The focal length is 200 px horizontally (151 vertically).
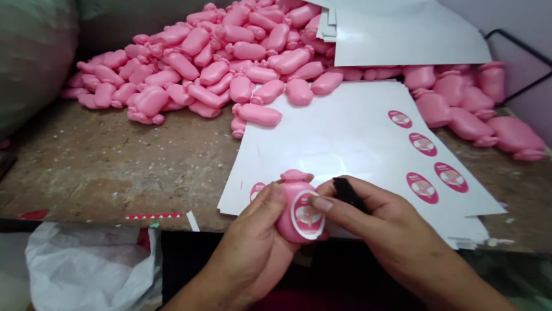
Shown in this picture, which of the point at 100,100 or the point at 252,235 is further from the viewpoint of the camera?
the point at 100,100

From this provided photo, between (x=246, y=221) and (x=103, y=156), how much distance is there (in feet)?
1.139

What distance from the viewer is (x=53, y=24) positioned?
0.307 meters

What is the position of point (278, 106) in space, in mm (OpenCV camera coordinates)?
(3, -118, 363)

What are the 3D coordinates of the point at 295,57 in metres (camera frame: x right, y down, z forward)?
(0.036, -0.250, 0.378)

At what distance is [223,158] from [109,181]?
0.204m

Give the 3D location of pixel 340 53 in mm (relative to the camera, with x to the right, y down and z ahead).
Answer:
(115, -245, 368)

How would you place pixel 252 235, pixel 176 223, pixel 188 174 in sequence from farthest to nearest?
pixel 188 174
pixel 176 223
pixel 252 235

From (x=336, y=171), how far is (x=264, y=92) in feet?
0.700

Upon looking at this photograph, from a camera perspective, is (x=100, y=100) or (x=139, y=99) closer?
(x=139, y=99)

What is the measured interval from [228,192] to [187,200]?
2.80 inches

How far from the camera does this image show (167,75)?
1.235 ft

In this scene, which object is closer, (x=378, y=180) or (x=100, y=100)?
(x=378, y=180)

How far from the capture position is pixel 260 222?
17.7 cm

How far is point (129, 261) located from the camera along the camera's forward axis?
42.6 cm

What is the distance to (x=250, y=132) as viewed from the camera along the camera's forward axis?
1.078 feet

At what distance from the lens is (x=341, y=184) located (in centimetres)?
17.5

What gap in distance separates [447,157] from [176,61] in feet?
1.616

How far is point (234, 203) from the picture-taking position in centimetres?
26.8

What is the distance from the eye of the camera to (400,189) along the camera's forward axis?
0.276 meters

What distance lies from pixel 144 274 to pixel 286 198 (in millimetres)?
367

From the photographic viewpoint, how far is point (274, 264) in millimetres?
189

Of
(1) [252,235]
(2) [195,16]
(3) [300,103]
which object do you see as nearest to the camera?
(1) [252,235]
